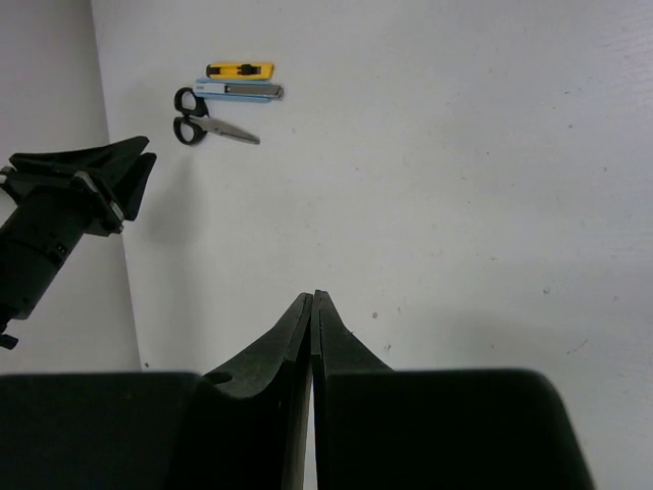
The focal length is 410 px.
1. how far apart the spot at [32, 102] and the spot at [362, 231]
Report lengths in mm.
615mm
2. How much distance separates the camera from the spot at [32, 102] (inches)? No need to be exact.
24in
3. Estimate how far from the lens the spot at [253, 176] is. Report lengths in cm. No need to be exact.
40cm
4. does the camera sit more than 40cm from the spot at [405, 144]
no
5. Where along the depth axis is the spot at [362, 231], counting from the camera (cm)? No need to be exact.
32cm
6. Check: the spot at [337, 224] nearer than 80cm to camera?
yes
